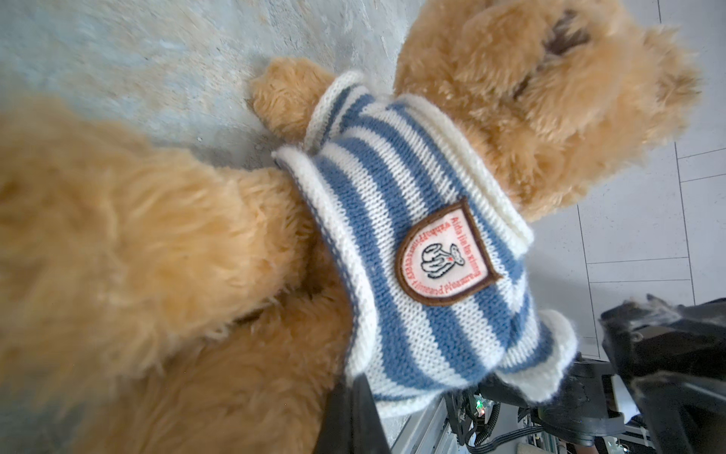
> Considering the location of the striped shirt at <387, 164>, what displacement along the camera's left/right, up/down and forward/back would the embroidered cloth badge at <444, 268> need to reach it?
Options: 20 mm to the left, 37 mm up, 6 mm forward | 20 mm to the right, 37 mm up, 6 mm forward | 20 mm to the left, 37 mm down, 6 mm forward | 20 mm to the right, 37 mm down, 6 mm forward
20 mm to the left, 37 mm up, 6 mm forward
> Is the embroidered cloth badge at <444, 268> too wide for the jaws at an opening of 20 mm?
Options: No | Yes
Yes
